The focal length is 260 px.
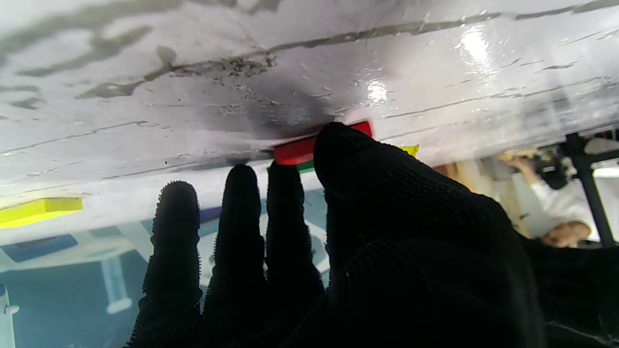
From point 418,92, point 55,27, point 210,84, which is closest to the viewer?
point 55,27

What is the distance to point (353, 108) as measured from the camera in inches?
3.56

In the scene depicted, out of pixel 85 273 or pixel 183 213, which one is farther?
pixel 85 273

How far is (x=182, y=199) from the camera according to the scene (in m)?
0.108

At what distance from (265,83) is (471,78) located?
0.229ft

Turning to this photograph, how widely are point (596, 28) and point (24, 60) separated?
0.406 ft

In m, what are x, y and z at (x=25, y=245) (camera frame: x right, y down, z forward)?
(-0.445, 0.115, 0.418)

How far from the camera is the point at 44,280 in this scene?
1.374 ft

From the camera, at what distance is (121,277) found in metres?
0.484

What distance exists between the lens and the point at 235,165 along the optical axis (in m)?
0.122

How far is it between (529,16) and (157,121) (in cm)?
8.9

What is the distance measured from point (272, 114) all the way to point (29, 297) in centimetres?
56.2

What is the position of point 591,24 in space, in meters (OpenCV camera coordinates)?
(0.074, -0.038, 0.065)

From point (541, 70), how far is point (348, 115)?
0.071m

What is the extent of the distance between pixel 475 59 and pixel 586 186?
1173mm

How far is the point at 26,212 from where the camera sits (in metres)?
0.119

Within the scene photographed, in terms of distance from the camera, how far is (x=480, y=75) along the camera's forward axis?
86 mm

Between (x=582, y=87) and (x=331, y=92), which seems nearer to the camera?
(x=331, y=92)

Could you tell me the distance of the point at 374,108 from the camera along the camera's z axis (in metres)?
0.096

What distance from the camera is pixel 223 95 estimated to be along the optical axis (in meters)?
0.062

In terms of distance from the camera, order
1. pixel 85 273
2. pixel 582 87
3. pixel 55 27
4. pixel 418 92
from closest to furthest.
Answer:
pixel 55 27
pixel 418 92
pixel 582 87
pixel 85 273

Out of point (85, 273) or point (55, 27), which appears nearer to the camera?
point (55, 27)

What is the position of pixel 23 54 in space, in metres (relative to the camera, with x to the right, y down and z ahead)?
(-0.039, -0.017, 0.036)
